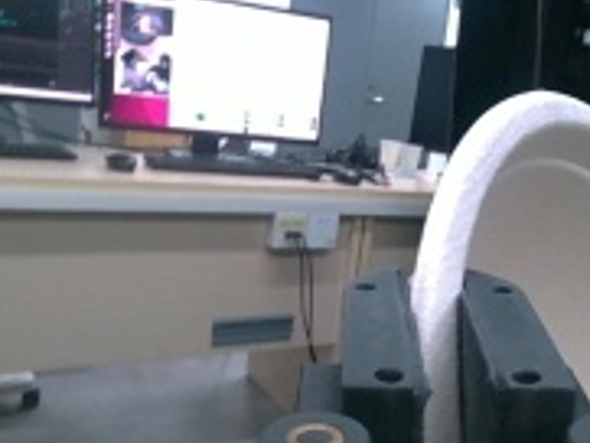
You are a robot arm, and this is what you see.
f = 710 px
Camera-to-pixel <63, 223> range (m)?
1.48m.
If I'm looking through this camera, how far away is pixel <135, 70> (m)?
1.85m.
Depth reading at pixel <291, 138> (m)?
2.06m.
